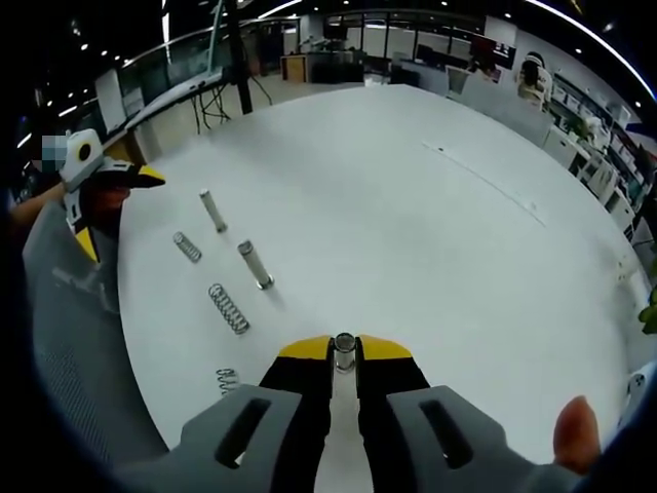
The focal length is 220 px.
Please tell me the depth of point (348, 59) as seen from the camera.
3271mm

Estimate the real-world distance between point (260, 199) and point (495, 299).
306mm

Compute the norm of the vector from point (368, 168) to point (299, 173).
104mm

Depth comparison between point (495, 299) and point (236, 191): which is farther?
point (236, 191)

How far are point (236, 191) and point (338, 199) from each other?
148mm

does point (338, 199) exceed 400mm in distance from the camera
nope

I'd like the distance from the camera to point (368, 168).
316mm

